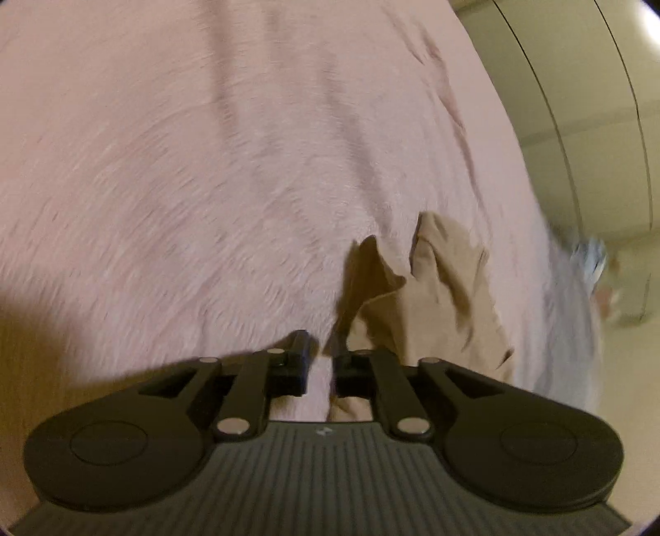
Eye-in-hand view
### What's nearer the camera in this picture, the surface at x=496, y=403 or the surface at x=545, y=50?
A. the surface at x=545, y=50
B. the surface at x=496, y=403
B

### i need the depth for the surface at x=410, y=323
A. 4.8 cm
B. 2.5 cm
C. 9.2 cm
D. 17.8 cm
D

### What distance is the surface at x=580, y=345 from the camera at?
A. 74.1 cm
B. 109.9 cm
A

### the depth at the surface at x=75, y=185?
A. 14.1 cm
B. 8.7 cm
C. 22.7 cm
B

### Say how far the surface at x=343, y=104 is from the surface at x=496, y=403.
A. 20.9 cm
B. 34.1 cm
C. 7.9 cm
D. 12.8 cm
A

### How far back from the lens is the surface at x=343, y=104?
A. 20.1 cm
B. 52.0 cm
C. 32.3 cm
A

